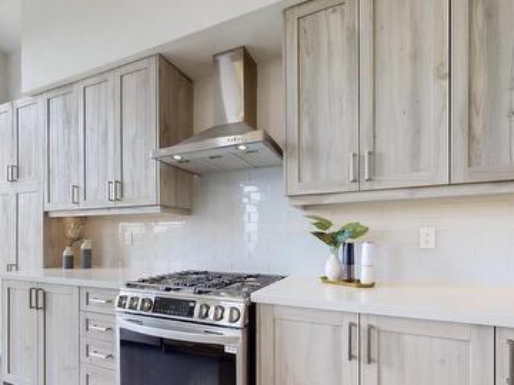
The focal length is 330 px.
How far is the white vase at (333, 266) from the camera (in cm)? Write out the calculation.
Endpoints: (333, 251), (333, 281)
Real size ≈ 16.8 cm
Apparent size = 281 − 251 = 30 px
Depth = focal length × real size ÷ apparent size = 330 × 16.8 ÷ 30 = 184.8 cm
